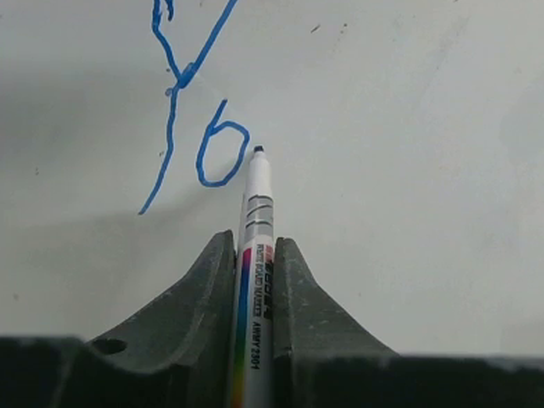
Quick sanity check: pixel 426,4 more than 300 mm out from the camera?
No.
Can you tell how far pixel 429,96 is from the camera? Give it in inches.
8.3 in.
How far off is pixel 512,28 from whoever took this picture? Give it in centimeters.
20.3 cm.
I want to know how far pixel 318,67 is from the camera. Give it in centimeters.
19.0 cm.
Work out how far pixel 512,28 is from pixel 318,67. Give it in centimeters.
7.9 cm.
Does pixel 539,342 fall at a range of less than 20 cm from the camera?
No.
